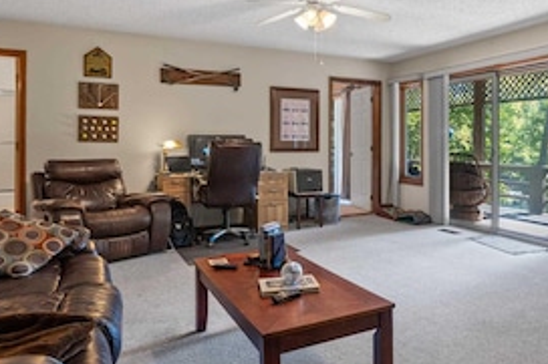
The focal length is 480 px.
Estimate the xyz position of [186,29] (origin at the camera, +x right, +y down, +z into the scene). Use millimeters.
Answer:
(-924, -1756, 5478)

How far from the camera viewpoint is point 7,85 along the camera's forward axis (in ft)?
18.5

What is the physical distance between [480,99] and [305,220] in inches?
111

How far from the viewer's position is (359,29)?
16.8ft

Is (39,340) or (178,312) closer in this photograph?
(39,340)

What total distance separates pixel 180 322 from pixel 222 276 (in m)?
0.69

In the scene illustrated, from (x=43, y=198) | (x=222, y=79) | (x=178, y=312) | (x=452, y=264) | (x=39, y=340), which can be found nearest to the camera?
(x=39, y=340)

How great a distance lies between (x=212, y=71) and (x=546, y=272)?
452 centimetres

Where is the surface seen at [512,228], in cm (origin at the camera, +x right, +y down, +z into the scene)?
(292, 55, 548)

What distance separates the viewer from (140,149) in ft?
20.0

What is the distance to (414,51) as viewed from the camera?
6345 mm

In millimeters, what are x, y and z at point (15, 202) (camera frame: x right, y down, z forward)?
(-2680, 148, 5818)

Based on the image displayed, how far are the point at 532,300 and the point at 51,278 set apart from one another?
2.95 metres

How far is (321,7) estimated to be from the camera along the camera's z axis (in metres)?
3.69

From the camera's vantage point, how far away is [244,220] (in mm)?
6220

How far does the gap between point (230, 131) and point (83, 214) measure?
231 centimetres

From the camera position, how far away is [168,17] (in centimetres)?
493

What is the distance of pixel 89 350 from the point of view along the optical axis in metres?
1.73

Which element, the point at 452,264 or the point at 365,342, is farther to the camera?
the point at 452,264

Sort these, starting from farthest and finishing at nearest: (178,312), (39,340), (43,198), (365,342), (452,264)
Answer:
1. (43,198)
2. (452,264)
3. (178,312)
4. (365,342)
5. (39,340)

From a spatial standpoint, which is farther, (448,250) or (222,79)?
(222,79)

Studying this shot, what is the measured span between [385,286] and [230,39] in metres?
3.73

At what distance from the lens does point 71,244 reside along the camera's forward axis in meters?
3.10
